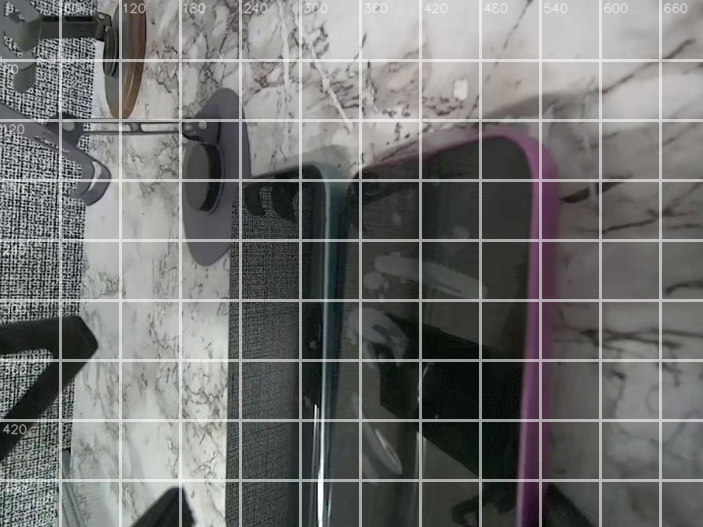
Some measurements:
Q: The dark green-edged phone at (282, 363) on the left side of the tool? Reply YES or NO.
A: YES.
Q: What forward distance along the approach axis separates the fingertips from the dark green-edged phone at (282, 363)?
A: Approximately 6.6 cm.
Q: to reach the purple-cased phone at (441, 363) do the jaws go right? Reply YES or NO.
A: YES.
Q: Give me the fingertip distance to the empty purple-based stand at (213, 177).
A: Approximately 17.0 cm.
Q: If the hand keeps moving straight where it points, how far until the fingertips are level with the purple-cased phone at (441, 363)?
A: Approximately 2.3 cm.
